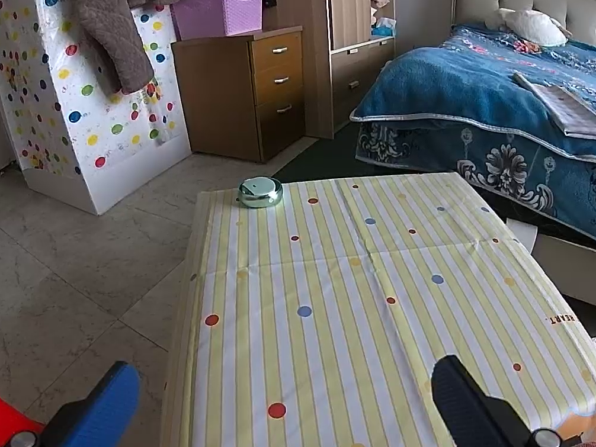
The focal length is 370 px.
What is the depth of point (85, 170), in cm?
128.5
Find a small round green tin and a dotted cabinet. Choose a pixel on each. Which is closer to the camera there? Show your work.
Small round green tin: at (260, 191), depth ≈ 53.8 cm
Dotted cabinet: at (91, 73), depth ≈ 112.4 cm
Depths: 53.8 < 112.4
Answer: small round green tin
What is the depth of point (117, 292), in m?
1.06
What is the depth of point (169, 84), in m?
1.48
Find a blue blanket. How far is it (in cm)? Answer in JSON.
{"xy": [580, 149], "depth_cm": 49.2}
